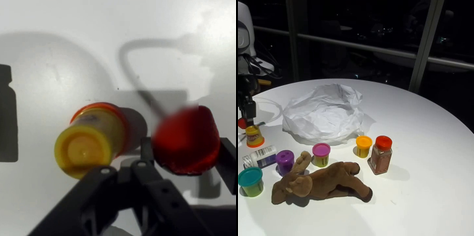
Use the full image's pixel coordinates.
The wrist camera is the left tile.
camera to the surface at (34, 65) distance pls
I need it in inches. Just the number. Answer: 8.1
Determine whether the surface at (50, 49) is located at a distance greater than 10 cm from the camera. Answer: Yes
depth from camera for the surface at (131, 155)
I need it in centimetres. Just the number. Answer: 21.1
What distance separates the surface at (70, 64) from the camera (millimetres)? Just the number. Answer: 202
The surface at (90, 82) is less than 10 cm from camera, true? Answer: No
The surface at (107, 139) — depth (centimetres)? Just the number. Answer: 15.3
